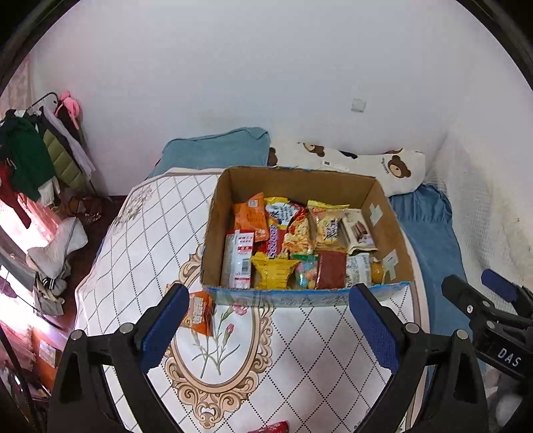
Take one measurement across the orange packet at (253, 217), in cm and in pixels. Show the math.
True size ≈ 6.3 cm
Opposite edges: (234, 220), (265, 216)
Apparent size = √((265 - 234)² + (220 - 216)²) = 31 px
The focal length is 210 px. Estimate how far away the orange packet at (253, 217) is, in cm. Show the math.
Distance from the camera = focal length × true size / apparent size = 210 × 6.3 / 31 = 42.7 cm
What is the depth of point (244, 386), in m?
0.269
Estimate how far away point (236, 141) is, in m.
1.175
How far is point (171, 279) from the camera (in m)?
0.379
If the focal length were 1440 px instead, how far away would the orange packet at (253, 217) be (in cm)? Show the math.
Distance from the camera = focal length × true size / apparent size = 1440 × 6.3 / 31 = 292.6 cm
